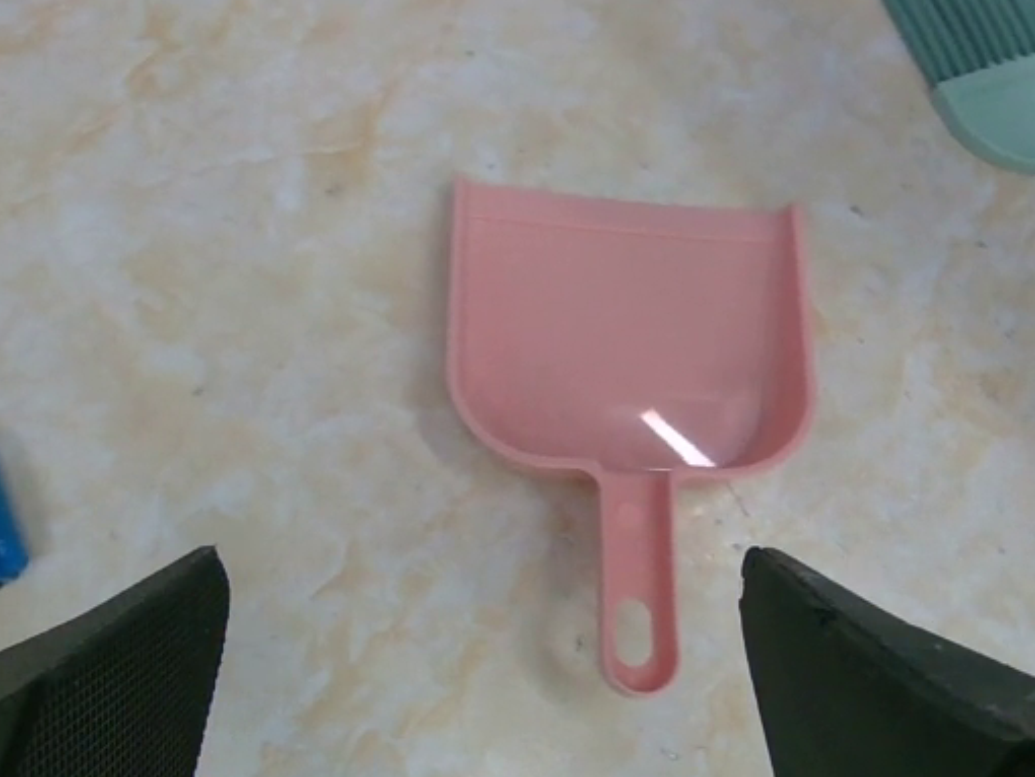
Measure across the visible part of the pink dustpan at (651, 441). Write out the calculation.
Actual size ≈ 12.4 cm
Endpoints: (475, 434), (791, 447)
Size in the image = √((791 − 475)² + (447 − 434)²) = 316 px
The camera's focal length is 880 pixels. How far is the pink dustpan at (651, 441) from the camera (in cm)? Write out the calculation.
Distance = focal length × actual size / size in the image = 880 × 12.4 / 316 = 34.5 cm
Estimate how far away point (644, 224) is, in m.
0.369
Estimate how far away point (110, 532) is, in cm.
33.1
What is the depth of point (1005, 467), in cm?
35.7
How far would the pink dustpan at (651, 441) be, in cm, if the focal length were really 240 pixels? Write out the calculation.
Distance = focal length × actual size / size in the image = 240 × 12.4 / 316 = 9.4 cm
